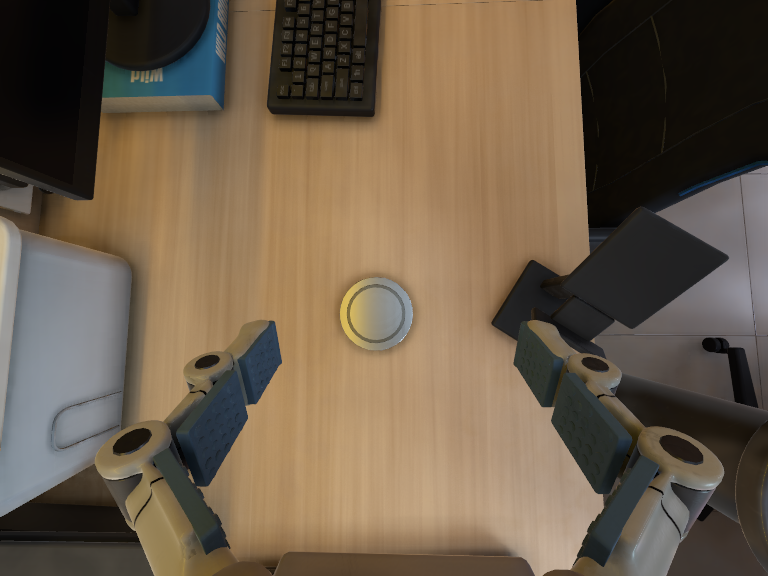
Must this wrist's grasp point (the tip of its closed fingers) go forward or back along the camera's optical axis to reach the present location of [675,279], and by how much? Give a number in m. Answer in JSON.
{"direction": "forward", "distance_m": 0.091}

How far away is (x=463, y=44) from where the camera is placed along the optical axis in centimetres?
40.5

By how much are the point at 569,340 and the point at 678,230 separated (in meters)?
0.109

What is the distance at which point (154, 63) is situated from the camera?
0.377 meters

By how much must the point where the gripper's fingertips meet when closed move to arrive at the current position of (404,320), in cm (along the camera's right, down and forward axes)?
(1.9, 1.5, 23.2)

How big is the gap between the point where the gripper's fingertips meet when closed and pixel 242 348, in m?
0.063

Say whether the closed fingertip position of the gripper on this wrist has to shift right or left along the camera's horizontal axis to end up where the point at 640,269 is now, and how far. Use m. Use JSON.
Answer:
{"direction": "right", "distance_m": 0.191}

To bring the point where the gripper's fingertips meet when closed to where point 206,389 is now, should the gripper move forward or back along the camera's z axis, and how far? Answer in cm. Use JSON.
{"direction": "back", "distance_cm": 4.4}

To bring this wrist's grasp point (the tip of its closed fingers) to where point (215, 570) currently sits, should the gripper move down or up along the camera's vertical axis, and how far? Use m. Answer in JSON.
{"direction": "down", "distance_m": 0.030}

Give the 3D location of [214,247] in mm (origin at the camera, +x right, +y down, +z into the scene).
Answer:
(-219, -52, 395)

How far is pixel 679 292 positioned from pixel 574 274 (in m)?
0.071

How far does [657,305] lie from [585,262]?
0.208 feet

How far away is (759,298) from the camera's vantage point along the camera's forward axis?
110.8cm

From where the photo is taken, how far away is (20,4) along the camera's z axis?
21.6 centimetres

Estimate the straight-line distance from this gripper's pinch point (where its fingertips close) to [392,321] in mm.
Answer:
234

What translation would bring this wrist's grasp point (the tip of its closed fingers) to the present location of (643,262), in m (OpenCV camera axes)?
(0.191, -0.043, 0.093)

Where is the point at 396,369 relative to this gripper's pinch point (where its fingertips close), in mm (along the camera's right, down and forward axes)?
(10, 76, 235)

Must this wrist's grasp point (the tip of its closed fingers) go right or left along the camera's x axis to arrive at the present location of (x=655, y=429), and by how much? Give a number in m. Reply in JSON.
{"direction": "right", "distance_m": 0.063}

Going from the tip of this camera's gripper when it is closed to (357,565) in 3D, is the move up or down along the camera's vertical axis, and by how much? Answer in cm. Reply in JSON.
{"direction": "down", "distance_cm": 1.7}

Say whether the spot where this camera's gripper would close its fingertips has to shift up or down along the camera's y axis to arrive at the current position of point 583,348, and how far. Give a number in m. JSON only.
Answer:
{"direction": "down", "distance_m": 0.028}
